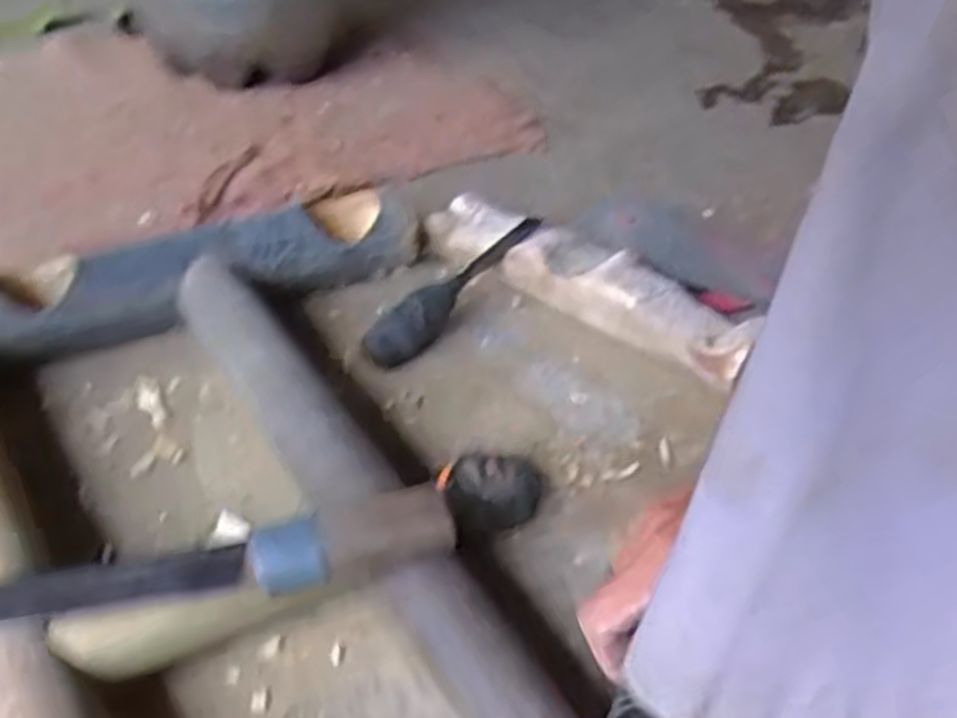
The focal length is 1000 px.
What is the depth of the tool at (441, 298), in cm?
81.7
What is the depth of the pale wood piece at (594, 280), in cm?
83.2
